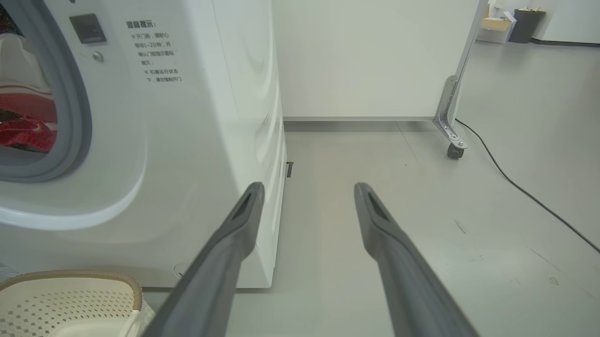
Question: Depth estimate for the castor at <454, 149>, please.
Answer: It's about 703 mm away.

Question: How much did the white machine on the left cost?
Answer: I can't tell its price from the photo.

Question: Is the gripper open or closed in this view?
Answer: The gripper is open.

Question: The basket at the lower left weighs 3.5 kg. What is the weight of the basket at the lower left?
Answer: The basket weighs 3.5 kg.

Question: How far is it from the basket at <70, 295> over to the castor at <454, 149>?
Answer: approx 976 mm

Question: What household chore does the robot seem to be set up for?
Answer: doing the laundry

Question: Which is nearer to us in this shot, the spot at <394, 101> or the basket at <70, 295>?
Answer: Going with the basket at <70, 295>.

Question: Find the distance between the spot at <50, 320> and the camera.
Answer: Its depth is about 368 mm.

